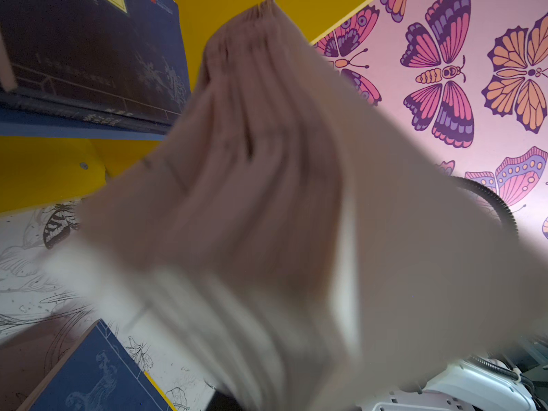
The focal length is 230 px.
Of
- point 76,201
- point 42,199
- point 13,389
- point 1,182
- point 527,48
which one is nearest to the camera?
point 13,389

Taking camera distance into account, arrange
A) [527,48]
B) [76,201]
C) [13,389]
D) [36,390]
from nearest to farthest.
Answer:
[36,390] → [13,389] → [76,201] → [527,48]

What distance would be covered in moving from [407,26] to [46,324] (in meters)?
0.766

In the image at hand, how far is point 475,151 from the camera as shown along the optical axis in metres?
0.559

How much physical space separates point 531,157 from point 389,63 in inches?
14.84

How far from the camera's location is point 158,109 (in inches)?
8.01

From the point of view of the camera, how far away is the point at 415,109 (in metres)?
0.556

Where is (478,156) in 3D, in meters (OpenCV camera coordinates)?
(0.479, -0.109, 0.561)

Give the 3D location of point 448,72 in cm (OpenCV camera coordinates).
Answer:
(39.3, -28.1, 53.2)

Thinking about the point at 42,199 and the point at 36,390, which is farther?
the point at 42,199

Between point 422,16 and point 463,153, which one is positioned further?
point 463,153

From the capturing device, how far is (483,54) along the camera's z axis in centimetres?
51.6

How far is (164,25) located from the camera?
0.232 meters

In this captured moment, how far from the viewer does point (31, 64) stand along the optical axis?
10.9 centimetres

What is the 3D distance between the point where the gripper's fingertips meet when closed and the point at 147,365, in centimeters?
25.8

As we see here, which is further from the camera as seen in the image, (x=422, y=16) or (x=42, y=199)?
(x=422, y=16)

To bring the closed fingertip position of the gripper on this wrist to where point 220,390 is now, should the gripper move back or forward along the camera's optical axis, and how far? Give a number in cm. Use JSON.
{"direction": "back", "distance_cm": 2.9}

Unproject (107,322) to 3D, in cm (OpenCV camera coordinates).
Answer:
(-18.3, 12.0, 24.7)

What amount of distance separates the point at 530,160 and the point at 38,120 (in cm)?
84.0

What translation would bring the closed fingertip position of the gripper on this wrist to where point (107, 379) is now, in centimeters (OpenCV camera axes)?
(-13.5, 8.8, 9.5)

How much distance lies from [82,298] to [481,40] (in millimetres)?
825

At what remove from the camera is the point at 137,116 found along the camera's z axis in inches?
7.07

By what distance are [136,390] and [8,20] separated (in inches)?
10.54

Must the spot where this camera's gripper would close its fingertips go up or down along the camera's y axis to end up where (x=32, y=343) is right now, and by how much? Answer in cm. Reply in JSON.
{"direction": "down", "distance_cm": 6.2}

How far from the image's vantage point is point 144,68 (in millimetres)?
195

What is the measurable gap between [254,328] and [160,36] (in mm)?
271

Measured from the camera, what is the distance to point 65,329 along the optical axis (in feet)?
0.701
